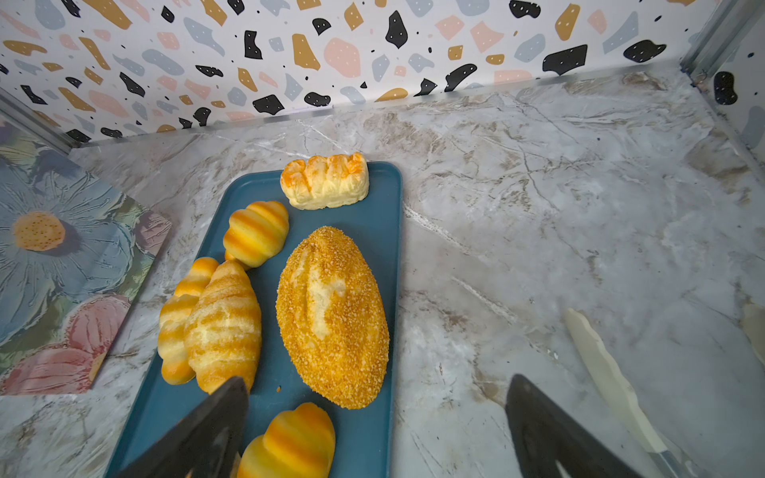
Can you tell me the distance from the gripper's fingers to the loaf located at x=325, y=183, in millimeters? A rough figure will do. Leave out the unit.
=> 263
